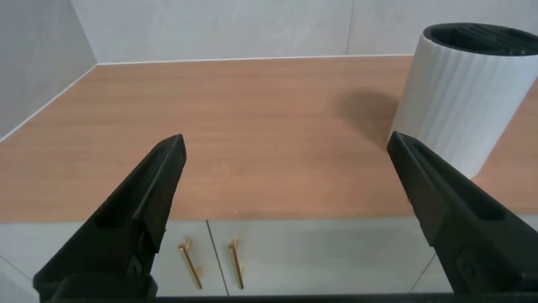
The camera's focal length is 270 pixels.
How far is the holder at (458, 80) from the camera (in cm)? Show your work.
True span ~ 14.9 cm
Endpoints: (414, 54), (513, 113)
Span in pixels = sqrt((513 - 414)**2 + (113 - 54)**2) = 115 px
Depth = focal length * true span / span in pixels = 270 * 14.9 / 115 = 35.0 cm
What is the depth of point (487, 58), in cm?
30.8
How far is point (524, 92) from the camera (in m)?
0.34
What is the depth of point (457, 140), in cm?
37.8
